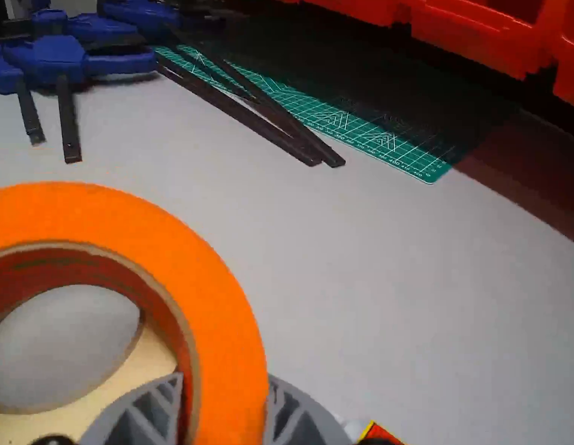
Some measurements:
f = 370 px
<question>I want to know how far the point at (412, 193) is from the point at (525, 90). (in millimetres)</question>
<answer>292 millimeters.</answer>
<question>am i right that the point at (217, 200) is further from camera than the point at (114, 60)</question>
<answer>No.</answer>
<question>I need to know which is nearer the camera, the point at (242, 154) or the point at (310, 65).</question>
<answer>The point at (242, 154).</answer>
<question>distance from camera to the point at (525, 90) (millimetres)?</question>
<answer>436 millimeters.</answer>
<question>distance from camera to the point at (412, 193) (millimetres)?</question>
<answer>266 millimeters.</answer>
